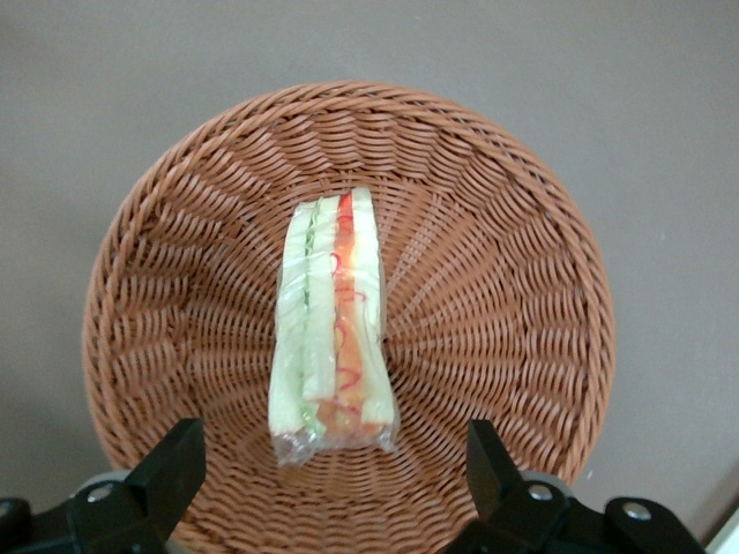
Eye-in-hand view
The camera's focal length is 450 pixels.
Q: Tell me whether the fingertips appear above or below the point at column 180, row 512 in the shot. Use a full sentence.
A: The fingertips appear above the point at column 180, row 512 in the shot.
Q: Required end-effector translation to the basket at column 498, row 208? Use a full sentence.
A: The TCP reaches the basket at column 498, row 208 after a tool-frame translation of 8.6 cm right, 7.9 cm up and 11.3 cm forward.
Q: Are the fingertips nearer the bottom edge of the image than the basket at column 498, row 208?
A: Yes.
